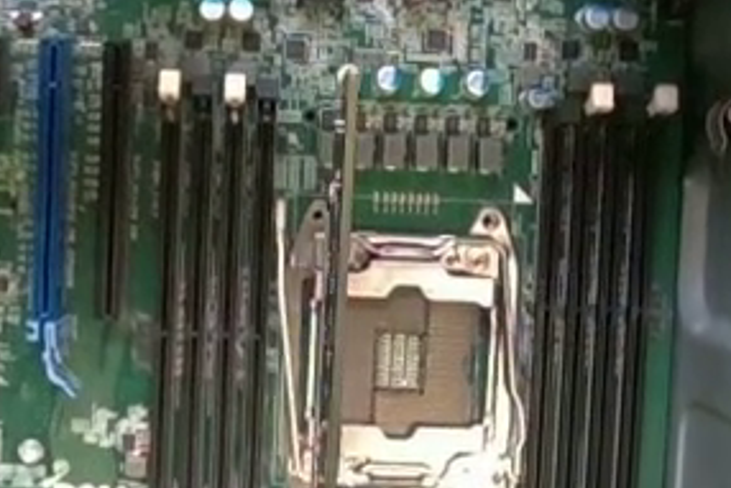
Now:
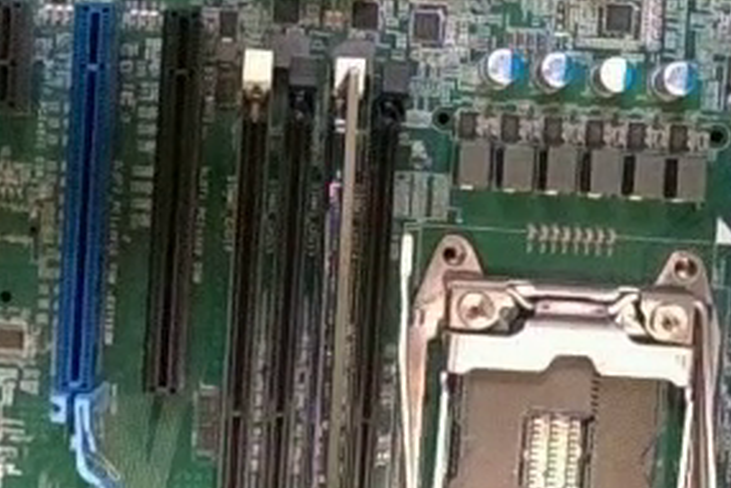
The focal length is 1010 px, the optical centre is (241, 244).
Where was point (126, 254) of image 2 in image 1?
[81, 219]
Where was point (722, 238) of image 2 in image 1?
[518, 199]
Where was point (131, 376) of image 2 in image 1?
[86, 309]
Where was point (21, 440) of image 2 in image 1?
[8, 359]
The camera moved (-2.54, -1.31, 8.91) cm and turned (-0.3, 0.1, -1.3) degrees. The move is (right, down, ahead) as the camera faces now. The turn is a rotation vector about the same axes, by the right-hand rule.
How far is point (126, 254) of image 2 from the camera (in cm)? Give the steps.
Same point in image 1: (81, 219)
Lens distortion: small
Corrected for the turn = (81, 219) rotated by (0.3, -0.1, 1.3) degrees = (80, 210)
Shift in x = 80 − 126 = -46 px
Pixels from centre = 80 − 241 = -161 px
Depth = (focal length × move right − pixels from centre × move ahead) / shift = (1010 × (-2.54) − (-161) × 8.91) / (-46) = (-2565.4 − (-1434.51)) / (-46) = -1130.89 / (-46) = 24.6 cm
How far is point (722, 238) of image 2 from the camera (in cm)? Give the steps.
Same point in image 1: (518, 199)
Lens distortion: small
Corrected for the turn = (518, 199) rotated by (0.3, -0.1, 1.3) degrees = (517, 200)
Shift in x = 517 − 722 = -205 px
Pixels from centre = 517 − 241 = 276 px
Depth = (focal length × move right − pixels from centre × move ahead) / shift = (1010 × (-2.54) − 276 × 8.91) / (-205) = (-2565.4 − 2459.16) / (-205) = -5024.56 / (-205) = 24.5 cm
